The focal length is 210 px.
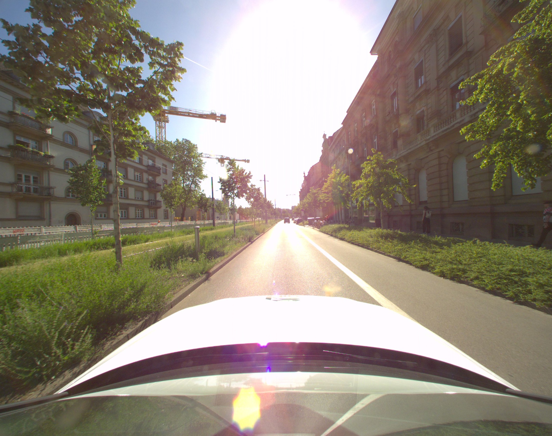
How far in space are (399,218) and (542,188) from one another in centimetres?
1062

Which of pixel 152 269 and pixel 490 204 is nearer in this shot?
pixel 152 269

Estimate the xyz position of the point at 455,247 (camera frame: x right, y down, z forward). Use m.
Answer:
(5.18, 0.90, 6.10)

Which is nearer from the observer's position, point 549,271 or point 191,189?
point 549,271

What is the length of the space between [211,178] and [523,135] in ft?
130

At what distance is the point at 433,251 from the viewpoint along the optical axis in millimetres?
6643

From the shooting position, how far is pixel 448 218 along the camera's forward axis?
1331 centimetres

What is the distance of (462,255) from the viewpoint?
18.6 ft

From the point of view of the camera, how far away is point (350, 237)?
13.5 meters

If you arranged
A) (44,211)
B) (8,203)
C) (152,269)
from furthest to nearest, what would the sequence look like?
(44,211)
(8,203)
(152,269)

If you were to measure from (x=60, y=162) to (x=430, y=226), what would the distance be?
36615mm

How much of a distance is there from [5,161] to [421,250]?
106 feet

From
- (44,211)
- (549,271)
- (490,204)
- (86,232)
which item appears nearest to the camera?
(549,271)

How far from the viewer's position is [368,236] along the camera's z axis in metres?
11.8

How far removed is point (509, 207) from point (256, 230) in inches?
635

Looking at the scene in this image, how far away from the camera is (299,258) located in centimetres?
795

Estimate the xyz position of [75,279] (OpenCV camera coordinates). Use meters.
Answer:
(-3.51, 1.07, 3.54)

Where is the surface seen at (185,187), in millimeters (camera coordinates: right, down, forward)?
(-22958, -7170, 50334)

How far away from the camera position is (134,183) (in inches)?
1361

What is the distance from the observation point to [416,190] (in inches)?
657

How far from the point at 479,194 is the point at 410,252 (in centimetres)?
762

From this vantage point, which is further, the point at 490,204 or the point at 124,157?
the point at 490,204

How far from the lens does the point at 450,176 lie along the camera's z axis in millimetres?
13279
